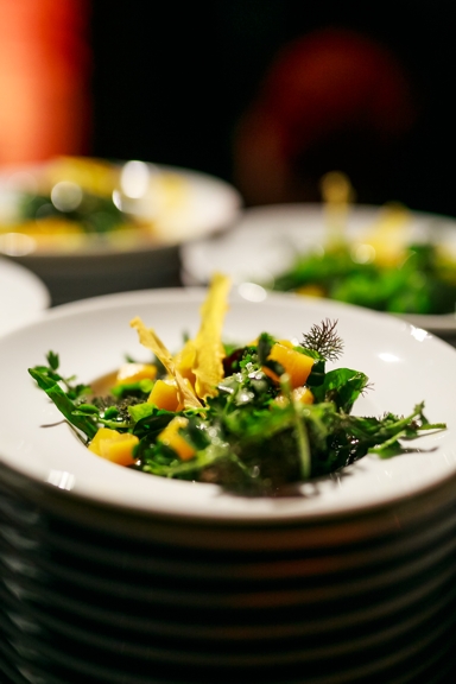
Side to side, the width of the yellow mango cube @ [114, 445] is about 17 mm.
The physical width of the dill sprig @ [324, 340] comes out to 19 mm.
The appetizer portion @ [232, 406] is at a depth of 442 mm.
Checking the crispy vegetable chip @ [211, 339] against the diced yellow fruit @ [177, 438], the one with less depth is the diced yellow fruit.
